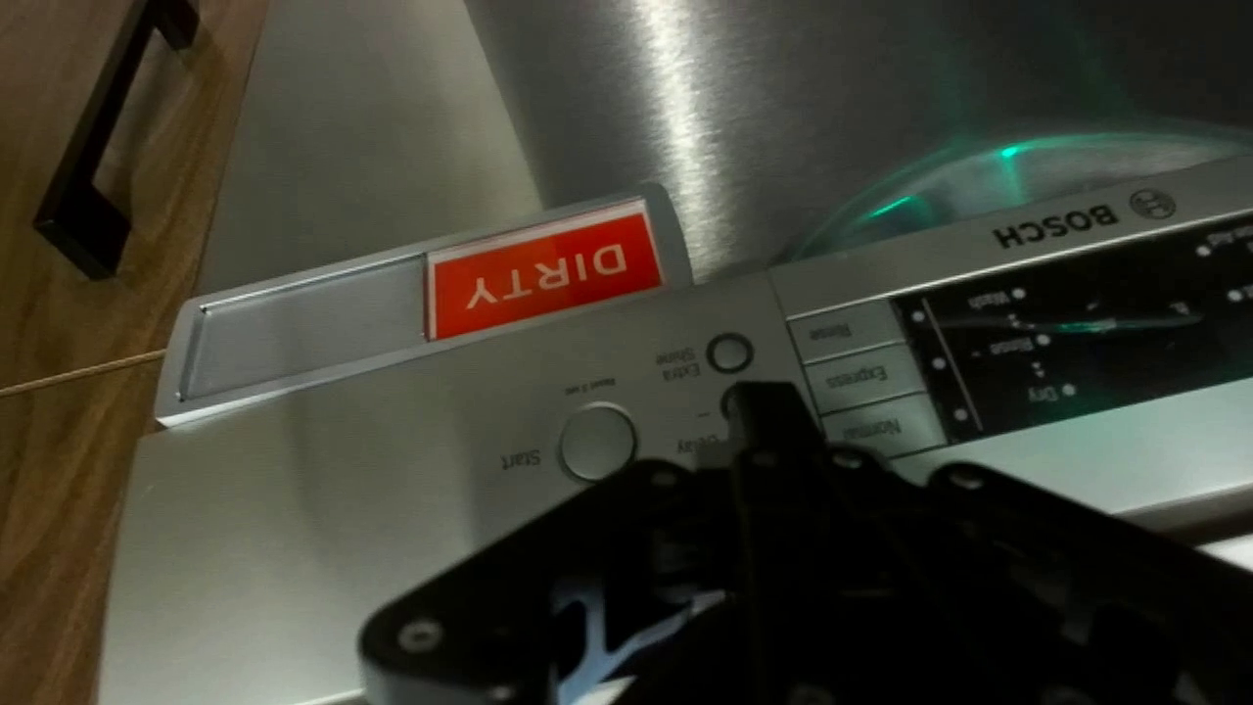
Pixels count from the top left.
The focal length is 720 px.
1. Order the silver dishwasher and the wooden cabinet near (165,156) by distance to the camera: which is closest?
The silver dishwasher
